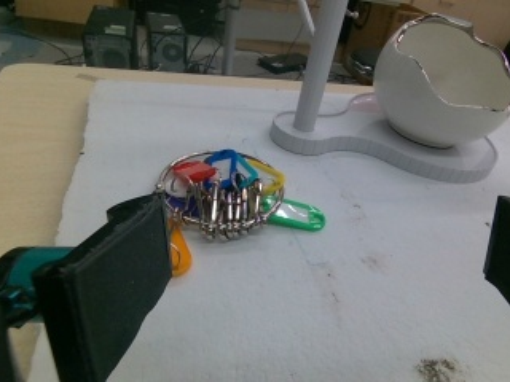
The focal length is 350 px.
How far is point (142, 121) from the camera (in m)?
0.302
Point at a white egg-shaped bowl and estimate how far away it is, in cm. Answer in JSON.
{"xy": [447, 85], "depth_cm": 38.5}
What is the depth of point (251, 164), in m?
0.267
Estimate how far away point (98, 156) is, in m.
0.254
